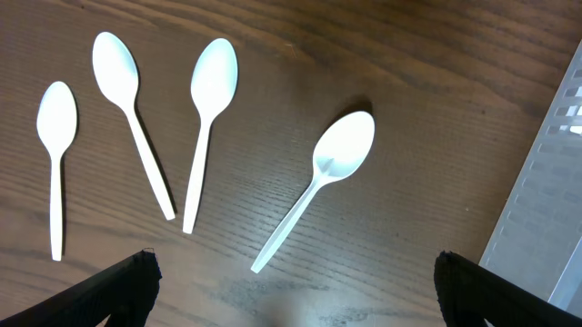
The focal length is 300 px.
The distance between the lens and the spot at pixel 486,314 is seventy millimetres.
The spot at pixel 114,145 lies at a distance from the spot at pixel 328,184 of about one hundred ninety-three millimetres.
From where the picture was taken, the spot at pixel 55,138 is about two hundred sixty-four millimetres away.
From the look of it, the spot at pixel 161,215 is two hundred sixty-seven millimetres from the camera.
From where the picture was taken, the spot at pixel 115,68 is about two hundred forty-six millimetres away.
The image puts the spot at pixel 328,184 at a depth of two hundred forty-seven millimetres.
